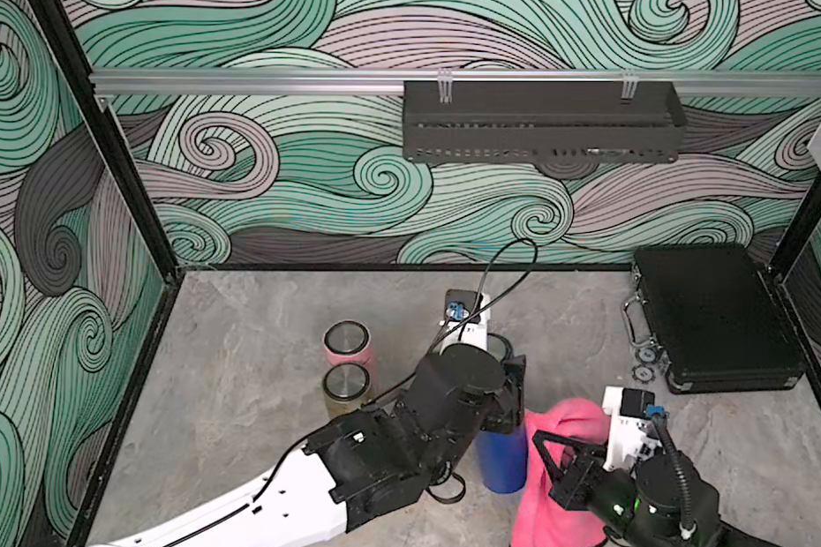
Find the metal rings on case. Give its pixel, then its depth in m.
(641, 326), 1.148 m
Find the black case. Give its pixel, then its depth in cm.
(711, 340), 107.0 cm
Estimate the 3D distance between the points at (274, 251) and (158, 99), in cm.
34.7
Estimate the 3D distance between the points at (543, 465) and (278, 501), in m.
0.36
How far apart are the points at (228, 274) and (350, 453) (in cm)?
81.4
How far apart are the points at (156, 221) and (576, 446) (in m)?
0.88
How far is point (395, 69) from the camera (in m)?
0.97
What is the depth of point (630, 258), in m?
1.23
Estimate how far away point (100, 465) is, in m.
1.02
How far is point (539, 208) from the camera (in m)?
1.19
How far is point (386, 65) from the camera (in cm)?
97.0
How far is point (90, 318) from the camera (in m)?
1.02
